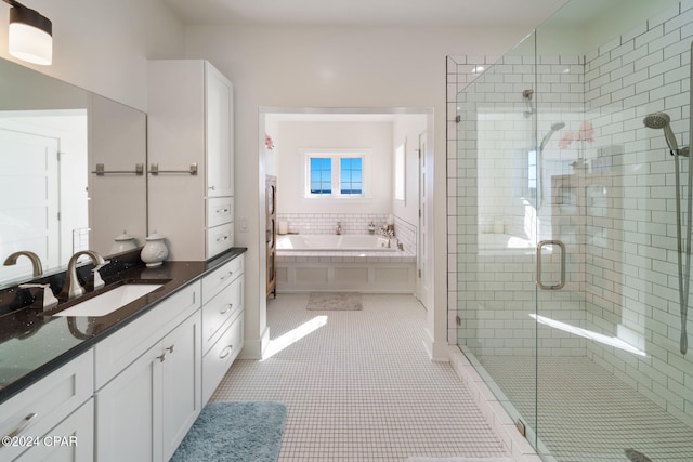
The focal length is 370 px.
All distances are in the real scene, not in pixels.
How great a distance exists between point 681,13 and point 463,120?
1482mm

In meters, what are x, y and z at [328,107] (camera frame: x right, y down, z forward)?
(-0.15, -1.03, 3.12)

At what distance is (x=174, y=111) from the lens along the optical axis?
259 cm

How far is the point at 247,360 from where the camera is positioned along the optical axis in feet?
10.4

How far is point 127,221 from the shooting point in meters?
2.43

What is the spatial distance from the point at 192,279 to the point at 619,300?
2.37 m

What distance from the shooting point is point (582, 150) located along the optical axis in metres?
2.22

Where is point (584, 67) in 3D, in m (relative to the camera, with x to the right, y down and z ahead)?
(1.49, -1.02, 2.34)

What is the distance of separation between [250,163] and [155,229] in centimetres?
94

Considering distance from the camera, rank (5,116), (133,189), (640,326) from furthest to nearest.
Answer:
(133,189) → (640,326) → (5,116)

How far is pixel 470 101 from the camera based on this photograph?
118 inches

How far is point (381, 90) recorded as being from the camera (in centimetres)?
314

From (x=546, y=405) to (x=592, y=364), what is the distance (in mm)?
361

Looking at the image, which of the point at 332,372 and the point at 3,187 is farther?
the point at 332,372

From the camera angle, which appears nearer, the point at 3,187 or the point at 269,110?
the point at 3,187

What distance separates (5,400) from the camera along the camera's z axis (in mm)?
868

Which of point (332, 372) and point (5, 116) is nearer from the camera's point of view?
point (5, 116)

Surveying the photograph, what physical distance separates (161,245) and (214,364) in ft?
2.85

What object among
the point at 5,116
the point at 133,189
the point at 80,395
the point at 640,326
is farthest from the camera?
the point at 133,189

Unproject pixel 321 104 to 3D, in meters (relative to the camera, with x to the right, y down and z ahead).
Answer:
(-0.21, -1.06, 3.13)

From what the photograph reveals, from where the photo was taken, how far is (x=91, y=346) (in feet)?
3.88

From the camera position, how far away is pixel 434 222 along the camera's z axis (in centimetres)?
320

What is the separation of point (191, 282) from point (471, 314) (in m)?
2.16
